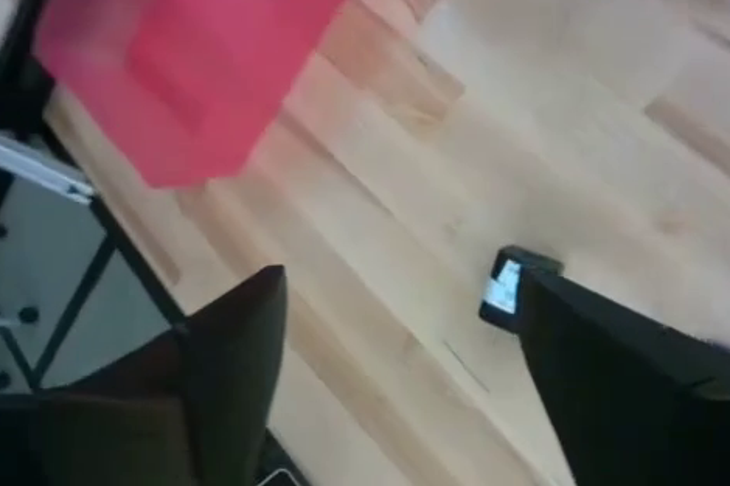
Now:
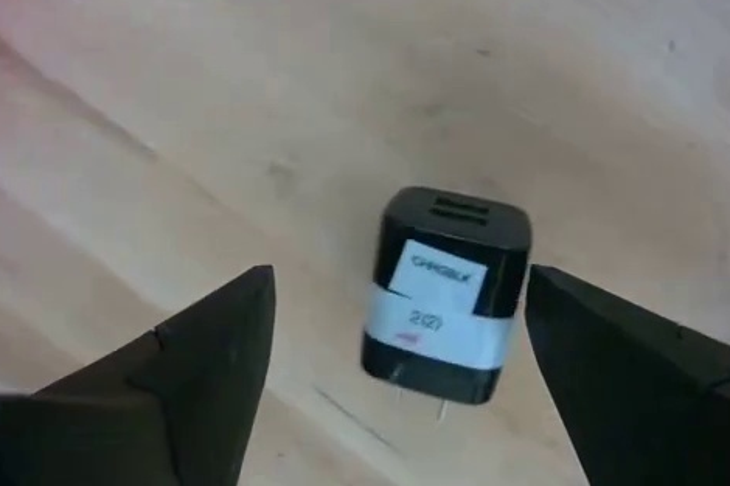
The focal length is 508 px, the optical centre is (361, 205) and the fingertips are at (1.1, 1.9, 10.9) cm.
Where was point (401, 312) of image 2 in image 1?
[500, 291]
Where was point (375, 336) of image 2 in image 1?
[487, 301]
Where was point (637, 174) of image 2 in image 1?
[615, 252]
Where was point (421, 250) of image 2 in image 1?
[513, 264]
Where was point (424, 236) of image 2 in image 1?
[516, 258]
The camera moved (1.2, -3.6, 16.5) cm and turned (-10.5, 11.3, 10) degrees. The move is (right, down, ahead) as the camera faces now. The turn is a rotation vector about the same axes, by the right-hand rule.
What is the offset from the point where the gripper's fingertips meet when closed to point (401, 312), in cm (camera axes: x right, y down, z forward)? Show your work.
In image 1: (500, 291)
Lens distortion: small
Without the rotation = (500, 291) rotated by (10.5, -11.3, -10) degrees = (400, 180)
Disparity in y = 180 - 312 = -132 px
Pixels from centre = 180 - 205 = -25 px
Depth = (focal length × move down - pixels from centre × move ahead) / disparity = (508 × (-3.6) - (-25) × 16.5) / (-132) = (-1828.8 - (-412.5)) / (-132) = -1416.3 / (-132) = 10.7 cm
Right of the camera = (x - centre x) × depth / focal length = (401 - 361) × 10.7 / 508 = 0.8 cm
Down from the camera = (y - centre y) × depth / focal length = (312 - 205) × 10.7 / 508 = 2.3 cm
Offset = (right, down, depth) - fingertips = (0.8, 2.3, 10.7) - (1.1, 1.9, 10.9) = (-0.3, 0.4, -0.2) cm
Is that point where the fingertips would close? yes
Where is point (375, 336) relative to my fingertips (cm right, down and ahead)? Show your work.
In image 1: (487, 301)
Lens distortion: small
Without the rotation = (487, 301) rotated by (10.5, -11.3, -10) degrees = (390, 192)
Disparity in y = 192 - 336 = -144 px
Pixels from centre = 192 - 205 = -13 px
Depth = (focal length × move down - pixels from centre × move ahead) / disparity = (508 × (-3.6) - (-13) × 16.5) / (-144) = (-1828.8 - (-214.5)) / (-144) = -1614.3 / (-144) = 11.2 cm
Right of the camera = (x - centre x) × depth / focal length = (375 - 361) × 11.2 / 508 = 0.3 cm
Down from the camera = (y - centre y) × depth / focal length = (336 - 205) × 11.2 / 508 = 2.9 cm
Offset = (right, down, depth) - fingertips = (0.3, 2.9, 11.2) - (1.1, 1.9, 10.9) = (-0.8, 1.0, 0.3) cm
Is that point where the fingertips would close? maybe
